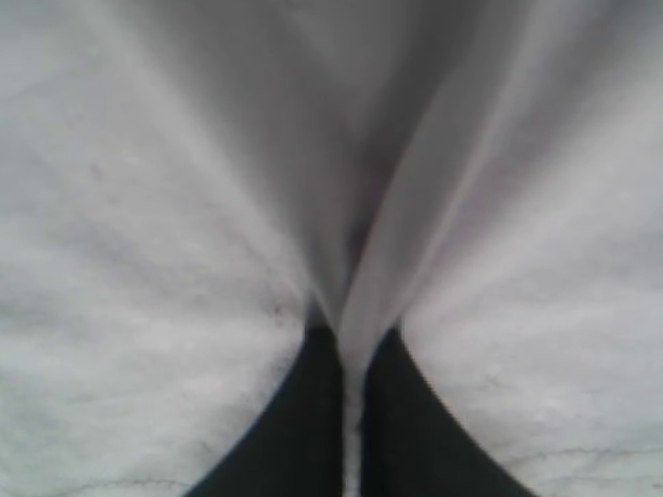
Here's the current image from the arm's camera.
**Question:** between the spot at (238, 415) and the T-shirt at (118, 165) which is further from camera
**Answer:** The spot at (238, 415)

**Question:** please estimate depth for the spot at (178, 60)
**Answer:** 8.6 centimeters

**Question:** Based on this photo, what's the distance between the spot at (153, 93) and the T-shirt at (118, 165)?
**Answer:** 1.4 centimeters

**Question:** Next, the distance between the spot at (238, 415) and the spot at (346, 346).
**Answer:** 3.5 centimeters

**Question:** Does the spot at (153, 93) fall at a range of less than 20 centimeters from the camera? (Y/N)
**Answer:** Y

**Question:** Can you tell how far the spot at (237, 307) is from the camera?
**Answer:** 11.6 centimeters

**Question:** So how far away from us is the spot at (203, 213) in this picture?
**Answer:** 10.3 centimeters

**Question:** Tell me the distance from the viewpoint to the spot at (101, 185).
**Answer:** 10.0 centimeters

